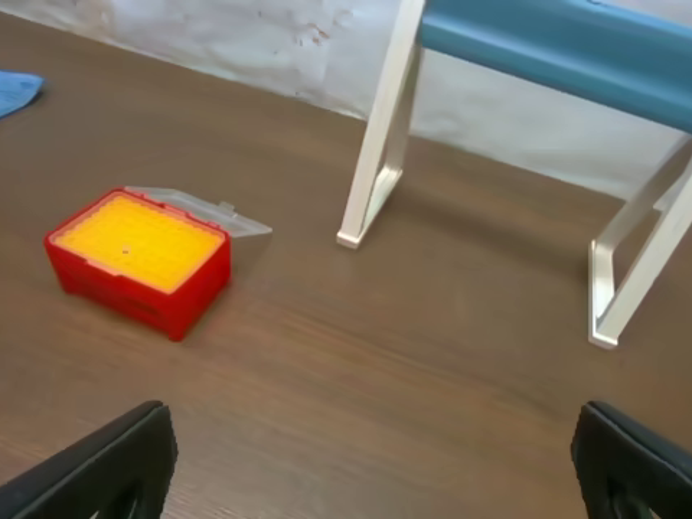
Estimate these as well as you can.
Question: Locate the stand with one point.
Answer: 565,87

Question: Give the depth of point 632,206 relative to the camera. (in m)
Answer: 0.50

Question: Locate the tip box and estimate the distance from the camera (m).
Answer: 139,260, 0.39 m

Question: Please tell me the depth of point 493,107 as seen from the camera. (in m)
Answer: 0.68

